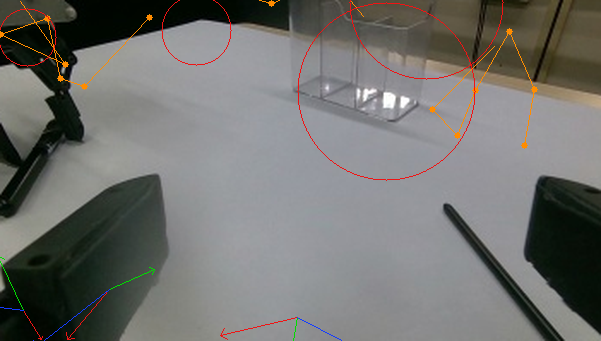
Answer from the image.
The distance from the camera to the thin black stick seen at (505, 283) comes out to 19 centimeters.
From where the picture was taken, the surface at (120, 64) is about 49 centimeters away.
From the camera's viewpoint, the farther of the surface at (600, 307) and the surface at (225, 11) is the surface at (225, 11).
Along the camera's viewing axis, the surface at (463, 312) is 18 centimeters out.
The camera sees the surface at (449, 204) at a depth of 24 centimeters.
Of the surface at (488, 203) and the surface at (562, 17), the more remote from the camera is the surface at (562, 17).
